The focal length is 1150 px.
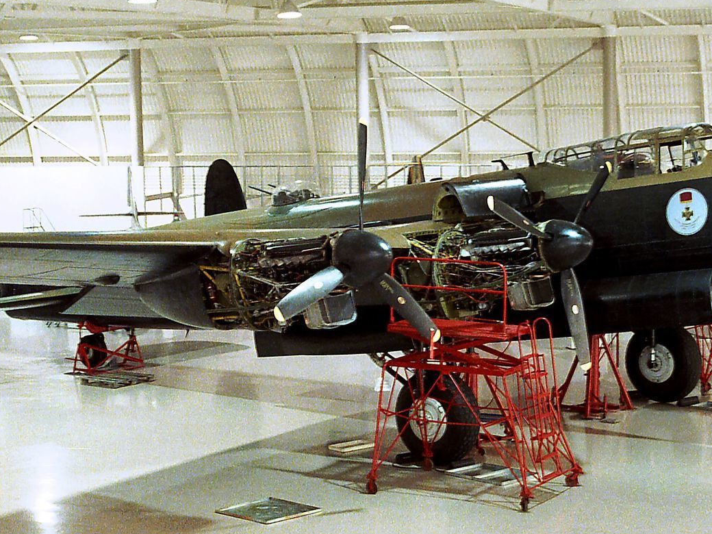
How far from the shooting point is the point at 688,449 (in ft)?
50.3

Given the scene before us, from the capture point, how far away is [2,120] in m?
41.6

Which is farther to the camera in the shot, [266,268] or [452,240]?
[452,240]

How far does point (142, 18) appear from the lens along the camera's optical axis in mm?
29261

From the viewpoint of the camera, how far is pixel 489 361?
44.8 feet

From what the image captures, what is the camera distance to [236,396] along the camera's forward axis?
63.1 ft

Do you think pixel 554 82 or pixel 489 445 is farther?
pixel 554 82

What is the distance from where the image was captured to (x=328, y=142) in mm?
38292

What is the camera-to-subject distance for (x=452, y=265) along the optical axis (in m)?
14.3

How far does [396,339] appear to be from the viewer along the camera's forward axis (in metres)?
14.8

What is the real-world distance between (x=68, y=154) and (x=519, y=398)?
3016cm

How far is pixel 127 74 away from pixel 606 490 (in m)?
28.8

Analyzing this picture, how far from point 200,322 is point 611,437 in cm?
651

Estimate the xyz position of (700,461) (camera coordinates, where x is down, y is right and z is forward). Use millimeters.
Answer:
(2432, 4288, 14697)

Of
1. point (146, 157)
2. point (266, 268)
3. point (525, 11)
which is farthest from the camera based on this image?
point (146, 157)

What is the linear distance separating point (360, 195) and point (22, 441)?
6.74 m

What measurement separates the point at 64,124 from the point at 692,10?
863 inches

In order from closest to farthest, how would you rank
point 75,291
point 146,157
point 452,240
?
1. point 452,240
2. point 75,291
3. point 146,157

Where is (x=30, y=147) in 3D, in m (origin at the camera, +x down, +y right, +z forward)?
(-4.46, -12.14, 41.99)

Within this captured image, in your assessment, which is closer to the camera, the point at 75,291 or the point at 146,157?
the point at 75,291

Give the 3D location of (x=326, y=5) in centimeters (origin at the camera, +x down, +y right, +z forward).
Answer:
(-733, -82, 3194)

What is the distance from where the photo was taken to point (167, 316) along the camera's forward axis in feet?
42.2

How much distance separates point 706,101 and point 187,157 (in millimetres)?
17480
